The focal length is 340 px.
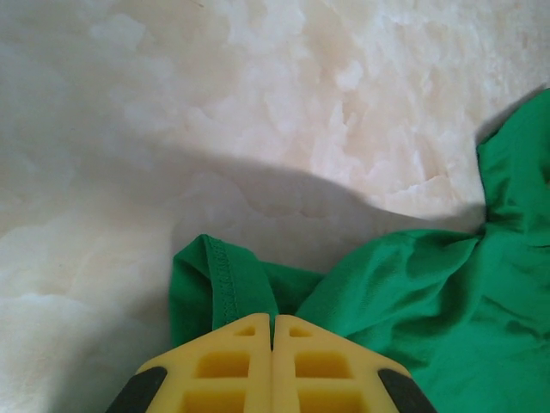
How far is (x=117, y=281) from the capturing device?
14.2 centimetres

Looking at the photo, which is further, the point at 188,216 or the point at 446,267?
the point at 446,267

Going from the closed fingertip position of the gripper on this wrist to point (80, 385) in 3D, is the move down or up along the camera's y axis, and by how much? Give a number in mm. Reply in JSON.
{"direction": "down", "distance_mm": 37}

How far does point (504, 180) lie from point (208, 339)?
1.092ft

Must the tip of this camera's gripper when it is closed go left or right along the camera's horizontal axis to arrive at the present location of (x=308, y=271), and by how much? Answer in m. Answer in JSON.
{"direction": "right", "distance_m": 0.021}

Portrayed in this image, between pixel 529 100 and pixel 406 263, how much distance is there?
10.05 inches

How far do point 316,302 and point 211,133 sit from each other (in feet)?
0.323

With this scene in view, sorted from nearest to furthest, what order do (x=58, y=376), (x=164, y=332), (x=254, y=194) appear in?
1. (x=58, y=376)
2. (x=164, y=332)
3. (x=254, y=194)

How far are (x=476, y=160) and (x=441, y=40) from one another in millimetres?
109

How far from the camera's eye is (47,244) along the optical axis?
0.128 metres

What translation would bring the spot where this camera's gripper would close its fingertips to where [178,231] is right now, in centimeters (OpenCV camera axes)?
(-4.3, -2.4, 6.2)

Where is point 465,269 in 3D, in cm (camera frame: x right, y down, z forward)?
(14.9, 4.6, 25.5)

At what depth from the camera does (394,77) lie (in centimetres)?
23.3

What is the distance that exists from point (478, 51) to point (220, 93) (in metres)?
0.257

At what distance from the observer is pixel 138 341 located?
14.8cm

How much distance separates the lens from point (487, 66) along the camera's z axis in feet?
0.996

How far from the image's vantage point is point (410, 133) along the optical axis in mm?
246

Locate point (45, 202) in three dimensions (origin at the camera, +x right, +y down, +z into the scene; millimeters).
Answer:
(-85, -3, 127)

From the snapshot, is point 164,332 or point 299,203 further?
point 299,203

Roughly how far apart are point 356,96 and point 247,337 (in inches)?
7.10

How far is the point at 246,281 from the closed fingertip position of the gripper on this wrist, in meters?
0.040

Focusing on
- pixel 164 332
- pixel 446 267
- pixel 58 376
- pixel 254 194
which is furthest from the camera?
pixel 446 267

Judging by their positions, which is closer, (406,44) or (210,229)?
(210,229)

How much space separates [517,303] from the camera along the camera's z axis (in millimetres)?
320

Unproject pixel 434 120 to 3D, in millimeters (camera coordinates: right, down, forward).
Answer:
(129, -70, 262)

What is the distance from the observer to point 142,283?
0.148 metres

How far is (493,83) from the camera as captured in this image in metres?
0.311
